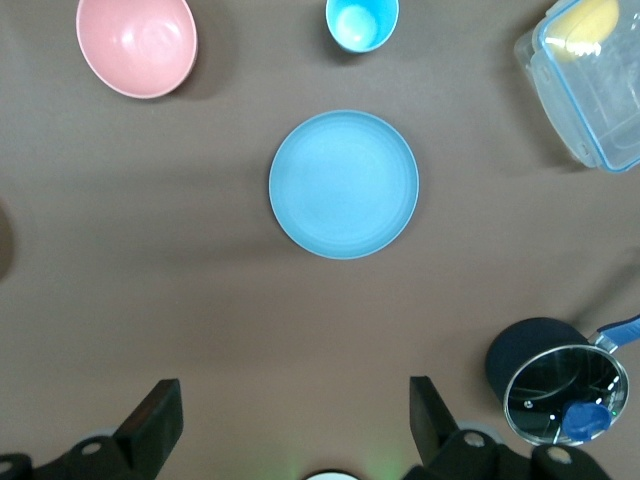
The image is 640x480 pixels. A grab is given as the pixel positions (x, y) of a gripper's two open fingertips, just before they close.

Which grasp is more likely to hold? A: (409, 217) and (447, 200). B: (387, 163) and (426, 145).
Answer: B

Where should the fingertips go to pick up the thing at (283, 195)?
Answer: [[257, 187], [305, 197]]

